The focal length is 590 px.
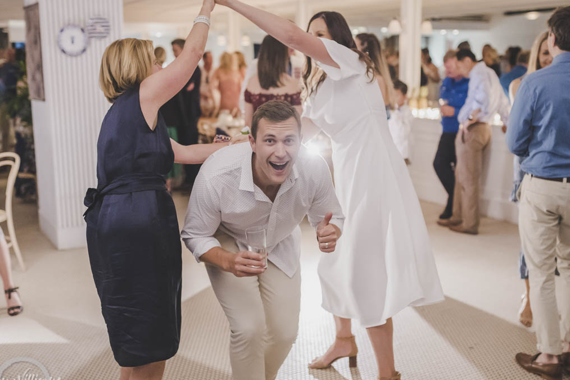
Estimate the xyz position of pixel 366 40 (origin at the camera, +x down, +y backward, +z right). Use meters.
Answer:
(-0.75, -2.99, 0.41)

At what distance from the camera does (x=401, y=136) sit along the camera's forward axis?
5.08 metres

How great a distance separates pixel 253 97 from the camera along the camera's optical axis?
3750 mm

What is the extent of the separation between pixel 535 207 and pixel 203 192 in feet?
5.17

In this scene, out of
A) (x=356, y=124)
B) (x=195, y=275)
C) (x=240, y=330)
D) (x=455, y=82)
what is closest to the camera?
(x=240, y=330)

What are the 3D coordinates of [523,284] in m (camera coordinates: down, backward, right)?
(0.64, -3.97, 1.62)

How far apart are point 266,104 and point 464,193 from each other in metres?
3.76

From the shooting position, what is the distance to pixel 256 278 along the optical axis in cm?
211

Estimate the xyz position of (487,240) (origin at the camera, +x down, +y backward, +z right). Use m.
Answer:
(0.43, -5.06, 1.75)

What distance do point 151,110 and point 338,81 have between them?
0.80 metres

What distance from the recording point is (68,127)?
4.81 meters

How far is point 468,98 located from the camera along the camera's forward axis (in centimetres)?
514

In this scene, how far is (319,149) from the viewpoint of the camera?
5333mm

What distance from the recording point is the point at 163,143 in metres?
2.03

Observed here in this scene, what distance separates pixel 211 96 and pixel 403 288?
5.42 meters

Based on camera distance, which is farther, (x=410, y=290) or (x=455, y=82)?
(x=455, y=82)

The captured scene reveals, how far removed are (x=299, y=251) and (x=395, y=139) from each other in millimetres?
3049

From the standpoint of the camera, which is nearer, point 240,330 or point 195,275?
point 240,330

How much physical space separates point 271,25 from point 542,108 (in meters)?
1.27

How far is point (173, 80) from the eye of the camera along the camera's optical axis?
1.97m

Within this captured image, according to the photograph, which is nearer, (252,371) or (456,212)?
(252,371)

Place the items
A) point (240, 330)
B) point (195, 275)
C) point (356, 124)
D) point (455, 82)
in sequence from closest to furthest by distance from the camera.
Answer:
point (240, 330), point (356, 124), point (195, 275), point (455, 82)

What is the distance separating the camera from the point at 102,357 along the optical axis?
2.98 metres
